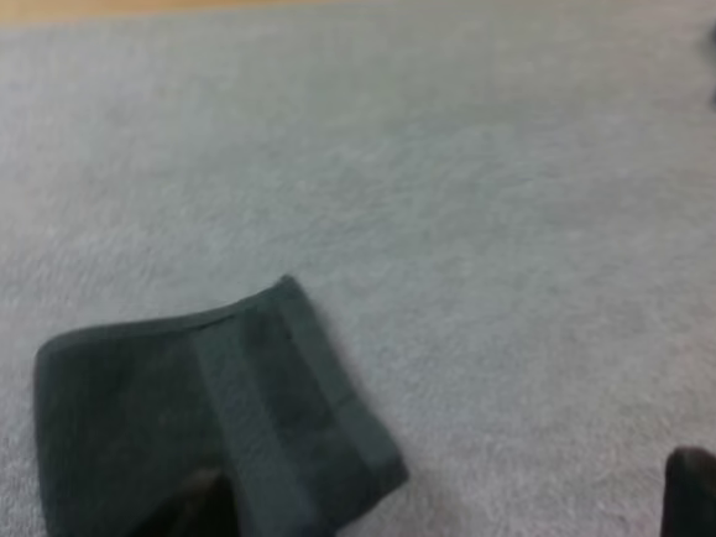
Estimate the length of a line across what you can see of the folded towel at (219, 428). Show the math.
Actual span ≈ 15.4 cm
Edges: (39, 475), (360, 393)
Span in pixels = sqrt((360 - 39)^2 + (475 - 393)^2) = 331 px
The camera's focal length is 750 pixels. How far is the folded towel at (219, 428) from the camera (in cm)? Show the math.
Depth = focal length * actual span / span in pixels = 750 * 15.4 / 331 = 34.9 cm
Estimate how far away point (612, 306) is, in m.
0.44
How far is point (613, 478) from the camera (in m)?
0.39
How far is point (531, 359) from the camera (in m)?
0.42
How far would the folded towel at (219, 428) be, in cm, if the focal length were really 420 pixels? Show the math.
Depth = focal length * actual span / span in pixels = 420 * 15.4 / 331 = 19.5 cm
